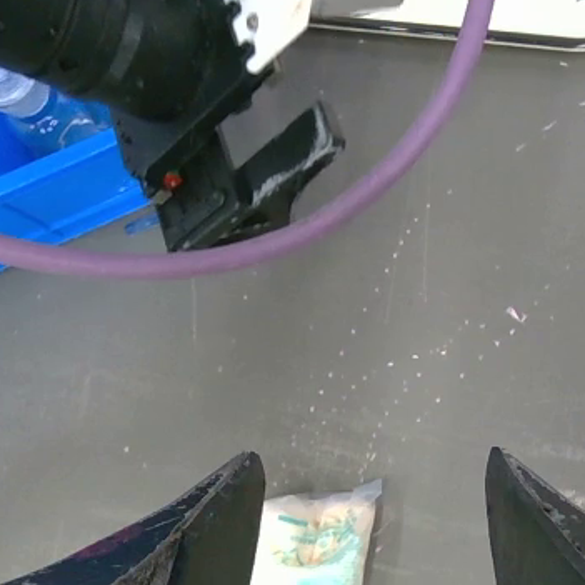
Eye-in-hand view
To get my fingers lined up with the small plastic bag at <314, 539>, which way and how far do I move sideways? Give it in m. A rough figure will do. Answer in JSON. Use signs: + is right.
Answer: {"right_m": -0.04}
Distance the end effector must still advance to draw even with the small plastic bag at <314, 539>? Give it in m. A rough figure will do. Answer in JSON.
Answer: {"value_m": 0.09}
